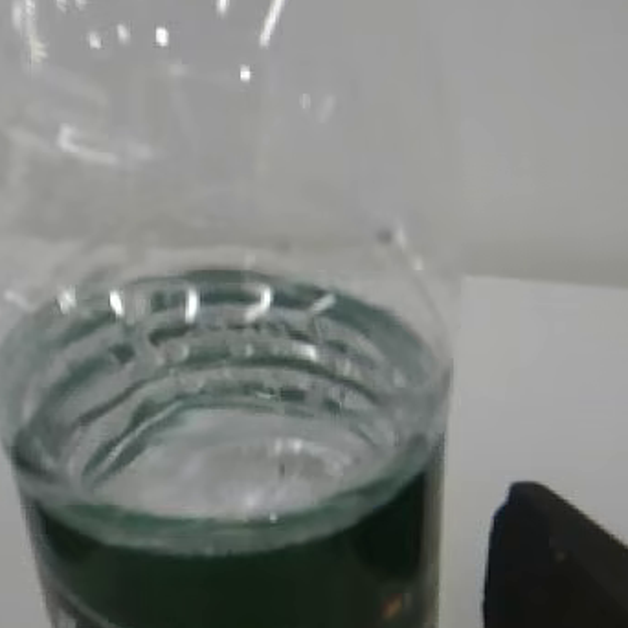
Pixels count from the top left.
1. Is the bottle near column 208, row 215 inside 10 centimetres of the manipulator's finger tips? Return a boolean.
false
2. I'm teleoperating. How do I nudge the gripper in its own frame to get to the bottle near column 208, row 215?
0.1 centimetres to the left, 2.9 centimetres down, 22.3 centimetres forward
